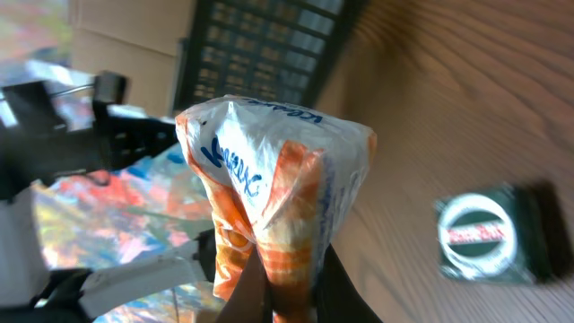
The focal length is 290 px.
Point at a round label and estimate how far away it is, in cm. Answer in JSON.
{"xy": [477, 232], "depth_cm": 20.6}
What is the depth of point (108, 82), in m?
0.380
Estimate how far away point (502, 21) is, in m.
0.249
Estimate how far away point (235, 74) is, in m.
0.528
